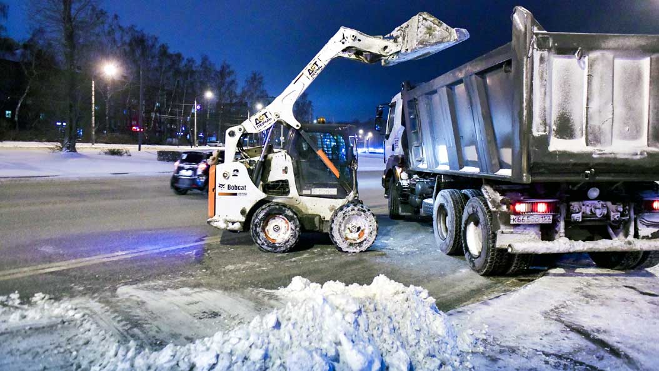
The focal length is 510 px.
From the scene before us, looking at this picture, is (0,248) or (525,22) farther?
(0,248)

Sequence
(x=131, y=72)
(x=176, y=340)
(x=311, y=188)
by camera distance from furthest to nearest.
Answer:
(x=131, y=72) → (x=311, y=188) → (x=176, y=340)

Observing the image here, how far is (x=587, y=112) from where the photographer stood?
6.01 m

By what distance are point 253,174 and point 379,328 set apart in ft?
15.1

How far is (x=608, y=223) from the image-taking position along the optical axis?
22.0 ft

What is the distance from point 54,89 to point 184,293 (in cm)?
4882

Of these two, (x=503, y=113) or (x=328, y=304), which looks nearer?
(x=328, y=304)

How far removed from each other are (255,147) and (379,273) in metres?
3.66

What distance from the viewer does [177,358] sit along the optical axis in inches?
149

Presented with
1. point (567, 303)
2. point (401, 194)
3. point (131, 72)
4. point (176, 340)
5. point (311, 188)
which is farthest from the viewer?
point (131, 72)

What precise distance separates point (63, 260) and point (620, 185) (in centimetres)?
783

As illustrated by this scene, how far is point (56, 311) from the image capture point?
195 inches

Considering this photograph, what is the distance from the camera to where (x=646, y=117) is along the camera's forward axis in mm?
6082

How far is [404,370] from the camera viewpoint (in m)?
3.79

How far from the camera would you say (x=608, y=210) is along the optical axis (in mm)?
6625

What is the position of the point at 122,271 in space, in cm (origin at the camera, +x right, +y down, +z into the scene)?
(-279, 116, 684)

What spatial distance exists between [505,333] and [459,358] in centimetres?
83

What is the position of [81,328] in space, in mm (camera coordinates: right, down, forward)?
(-2245, 1291, 4586)

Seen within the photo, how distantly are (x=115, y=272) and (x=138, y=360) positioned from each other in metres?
3.34

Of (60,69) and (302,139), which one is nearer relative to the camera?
(302,139)

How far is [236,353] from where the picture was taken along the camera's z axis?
381cm

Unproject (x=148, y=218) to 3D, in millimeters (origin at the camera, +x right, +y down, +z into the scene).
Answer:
(-4100, 751, 11469)

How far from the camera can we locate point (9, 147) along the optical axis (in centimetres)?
3538
